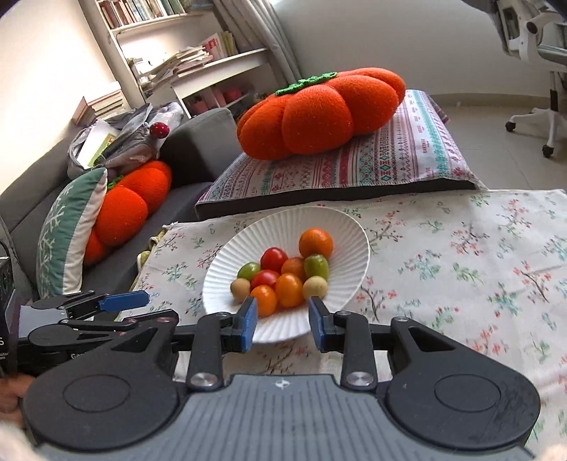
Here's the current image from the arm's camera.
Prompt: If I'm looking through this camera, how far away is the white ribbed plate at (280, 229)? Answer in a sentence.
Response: The scene depth at the white ribbed plate at (280, 229) is 38.9 centimetres.

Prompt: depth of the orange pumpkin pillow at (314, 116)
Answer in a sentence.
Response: The distance from the camera to the orange pumpkin pillow at (314, 116) is 38.1 centimetres.

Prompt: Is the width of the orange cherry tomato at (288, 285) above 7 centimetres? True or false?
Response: false

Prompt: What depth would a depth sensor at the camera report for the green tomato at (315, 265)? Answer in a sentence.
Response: The camera sees the green tomato at (315, 265) at a depth of 29.0 centimetres.

